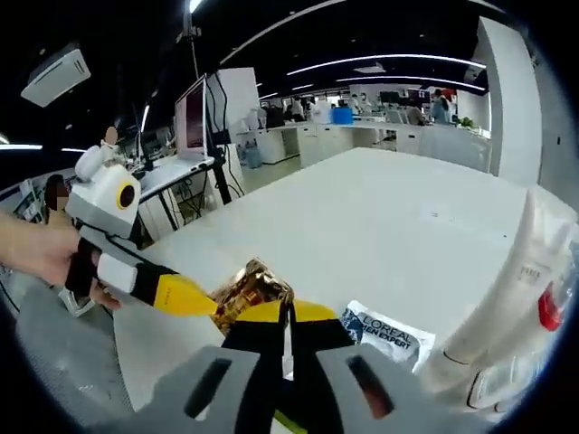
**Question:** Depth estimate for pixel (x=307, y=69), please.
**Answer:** around 160.4 in

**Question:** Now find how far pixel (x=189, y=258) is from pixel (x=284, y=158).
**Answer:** around 142.3 in

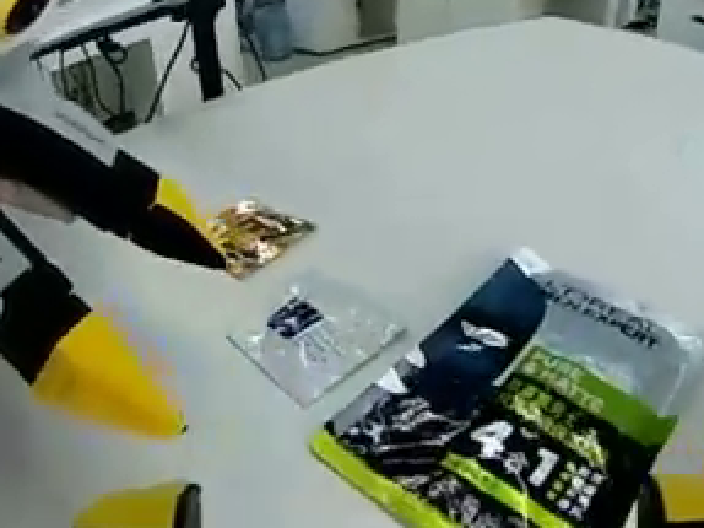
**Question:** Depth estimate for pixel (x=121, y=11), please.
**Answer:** around 17.9 in

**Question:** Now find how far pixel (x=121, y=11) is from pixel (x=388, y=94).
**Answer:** around 12.0 in

